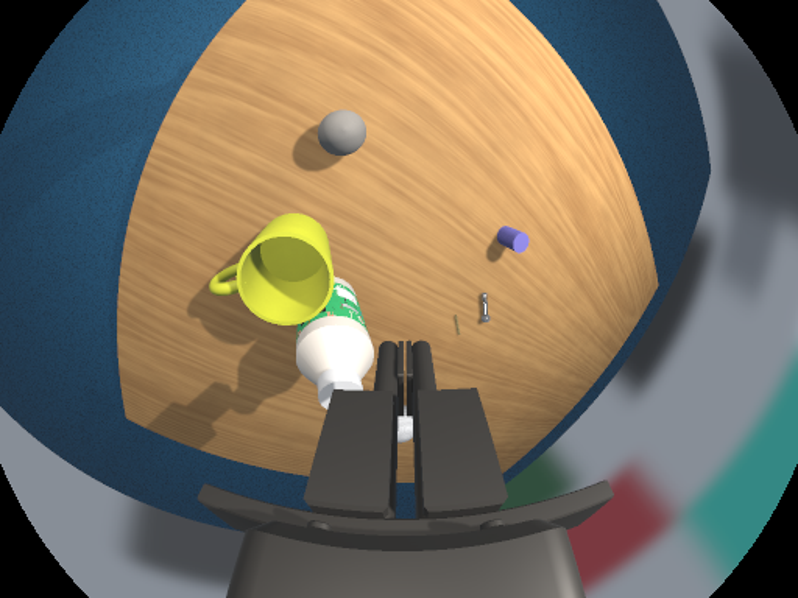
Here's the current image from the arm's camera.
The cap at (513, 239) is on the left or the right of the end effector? right
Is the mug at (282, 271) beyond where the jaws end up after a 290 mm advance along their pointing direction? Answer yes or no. no
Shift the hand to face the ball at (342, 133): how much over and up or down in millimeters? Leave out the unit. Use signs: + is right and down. (-46, -113)
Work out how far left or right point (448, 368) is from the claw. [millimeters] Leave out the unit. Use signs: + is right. 65
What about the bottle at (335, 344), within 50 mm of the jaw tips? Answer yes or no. no
